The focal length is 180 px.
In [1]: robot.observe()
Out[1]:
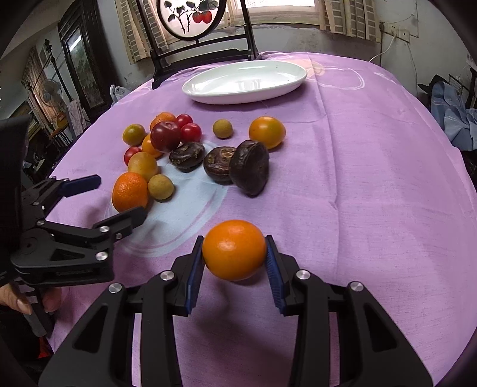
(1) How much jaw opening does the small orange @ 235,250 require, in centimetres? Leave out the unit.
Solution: 3.7
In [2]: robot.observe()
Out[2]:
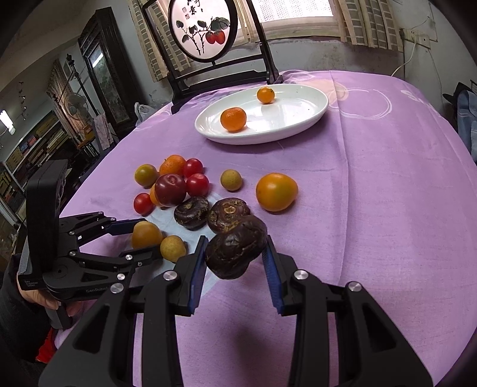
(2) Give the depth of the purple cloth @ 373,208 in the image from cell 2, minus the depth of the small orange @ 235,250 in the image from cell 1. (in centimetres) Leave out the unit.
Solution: 4.4
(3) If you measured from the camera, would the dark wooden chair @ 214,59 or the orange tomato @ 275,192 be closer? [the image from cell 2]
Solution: orange tomato
